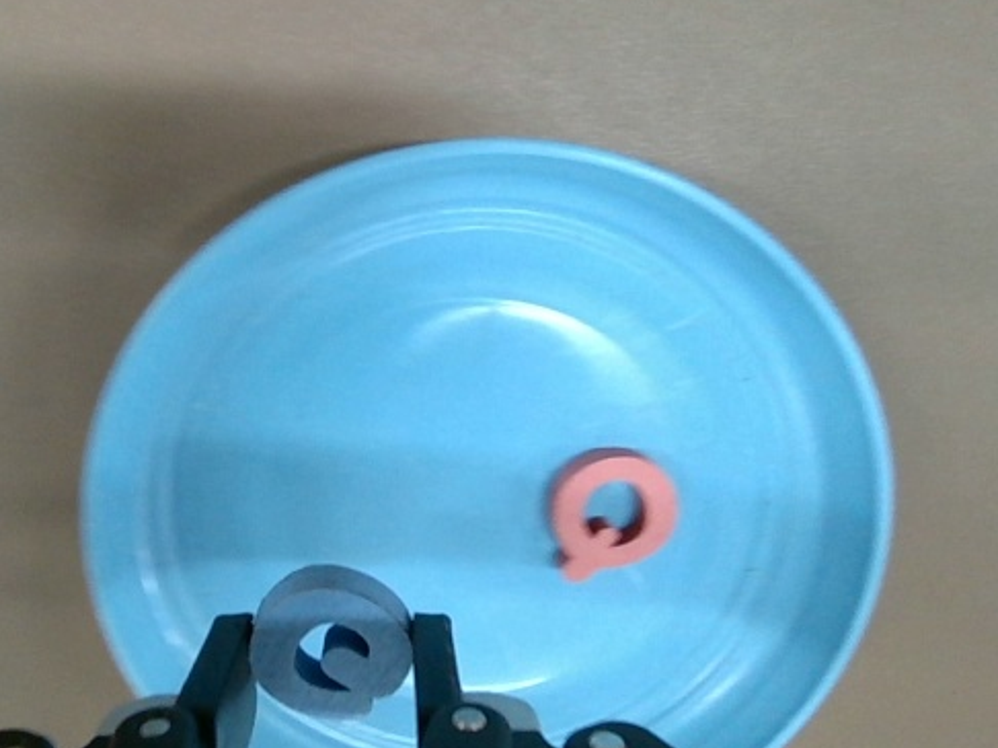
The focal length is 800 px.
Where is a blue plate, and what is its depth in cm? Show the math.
Location: (362, 387)
Opposite edges: (109, 381), (890, 499)
Span in the image = sqrt((890 - 109)^2 + (499 - 381)^2) = 790 px
True span: about 18.6 cm
Distance from the camera = focal length * true span / span in the image = 800 * 18.6 / 790 = 18.8 cm
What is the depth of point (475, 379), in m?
0.202
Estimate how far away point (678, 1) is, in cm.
18.2
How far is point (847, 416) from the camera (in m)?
0.186
